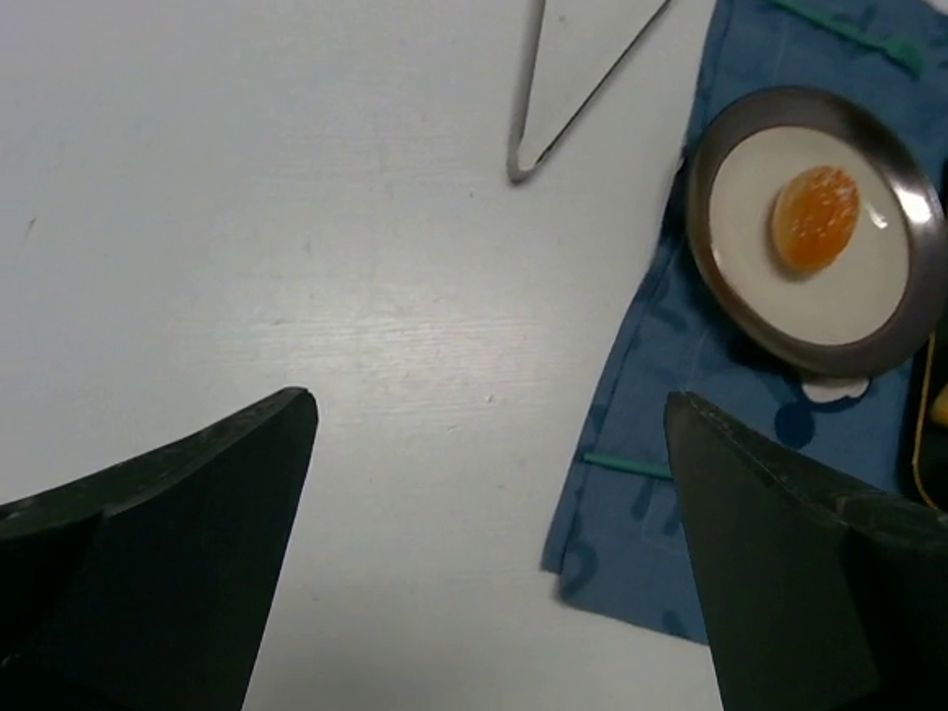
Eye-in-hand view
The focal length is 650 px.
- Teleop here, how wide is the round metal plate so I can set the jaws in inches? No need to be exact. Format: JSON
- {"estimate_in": 9}
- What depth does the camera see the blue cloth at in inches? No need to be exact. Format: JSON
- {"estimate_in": 16}
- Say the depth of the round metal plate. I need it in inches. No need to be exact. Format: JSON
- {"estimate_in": 19}
